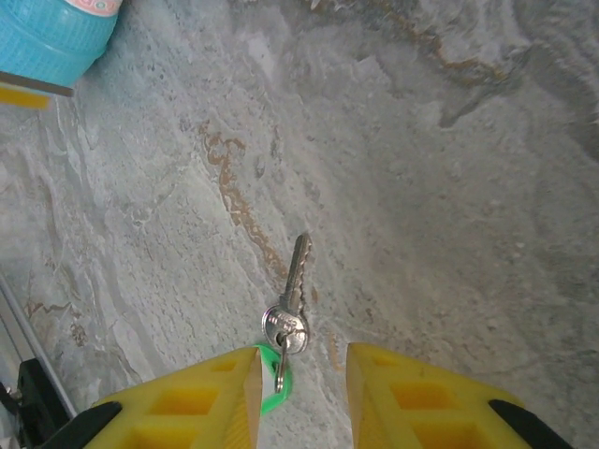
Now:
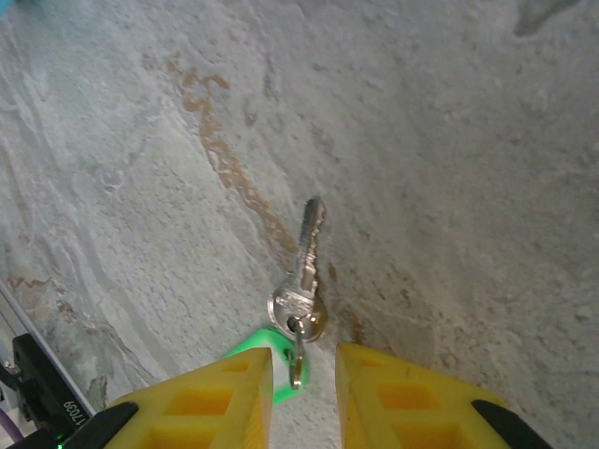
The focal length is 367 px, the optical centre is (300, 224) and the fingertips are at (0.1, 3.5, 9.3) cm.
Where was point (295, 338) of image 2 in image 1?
[281, 352]
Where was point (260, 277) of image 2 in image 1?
[257, 299]
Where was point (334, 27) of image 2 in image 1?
[323, 112]
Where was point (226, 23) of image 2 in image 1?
[246, 102]
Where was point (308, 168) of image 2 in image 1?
[300, 212]
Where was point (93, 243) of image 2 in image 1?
[115, 271]
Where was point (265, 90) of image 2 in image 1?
[271, 152]
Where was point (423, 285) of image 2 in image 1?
[382, 305]
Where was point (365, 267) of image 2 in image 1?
[339, 291]
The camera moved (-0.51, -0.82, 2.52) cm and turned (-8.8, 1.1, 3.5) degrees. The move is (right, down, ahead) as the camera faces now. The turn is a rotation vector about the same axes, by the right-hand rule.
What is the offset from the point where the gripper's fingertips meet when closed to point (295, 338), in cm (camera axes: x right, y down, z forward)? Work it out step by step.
Match in image 1: (281, 352)
Lens distortion: small
Corrected for the turn = (281, 352) rotated by (8.8, -1.1, -3.5) degrees = (281, 293)
Disparity in y = 293 - 338 = -45 px
Pixels from centre = 293 - 224 = 69 px
Depth = (focal length * move down - pixels from centre * move ahead) / disparity = (367 * (-0.82) - 69 * 2.52) / (-45) = (-300.94 - 173.88) / (-45) = -474.82 / (-45) = 10.6 cm
Right of the camera = (x - centre x) * depth / focal length = (295 - 300) * 10.6 / 367 = -0.1 cm
Down from the camera = (y - centre y) * depth / focal length = (338 - 224) * 10.6 / 367 = 3.3 cm
From the fingertips = (right, down, depth) - fingertips = (-0.1, 3.3, 10.6) - (0.1, 3.5, 9.3) = (-0.2, -0.2, 1.3) cm
Between the fingers? maybe
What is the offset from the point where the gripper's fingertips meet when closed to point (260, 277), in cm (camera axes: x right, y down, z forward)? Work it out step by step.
Match in image 1: (257, 299)
Lens distortion: small
Corrected for the turn = (257, 299) rotated by (8.8, -1.1, -3.5) degrees = (254, 244)
Disparity in y = 244 - 277 = -33 px
Pixels from centre = 244 - 224 = 20 px
Depth = (focal length * move down - pixels from centre * move ahead) / disparity = (367 * (-0.82) - 20 * 2.52) / (-33) = (-300.94 - 50.4) / (-33) = -351.34 / (-33) = 10.6 cm
Right of the camera = (x - centre x) * depth / focal length = (260 - 300) * 10.6 / 367 = -1.2 cm
Down from the camera = (y - centre y) * depth / focal length = (277 - 224) * 10.6 / 367 = 1.5 cm
From the fingertips = (right, down, depth) - fingertips = (-1.2, 1.5, 10.6) - (0.1, 3.5, 9.3) = (-1.3, -2.0, 1.3) cm
Between the fingers? no
